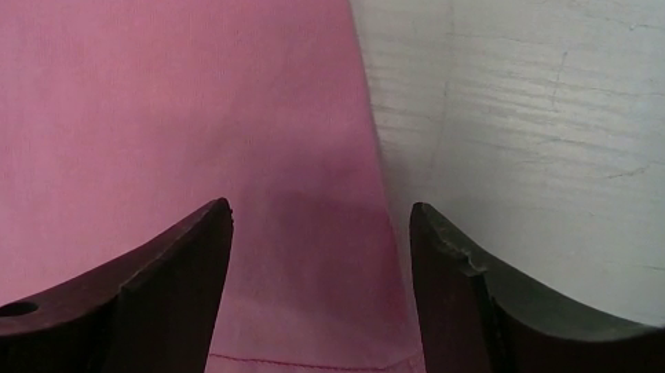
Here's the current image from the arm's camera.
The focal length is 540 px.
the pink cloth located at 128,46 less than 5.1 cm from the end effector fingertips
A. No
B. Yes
A. No
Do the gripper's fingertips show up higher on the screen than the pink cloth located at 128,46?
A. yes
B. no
B. no
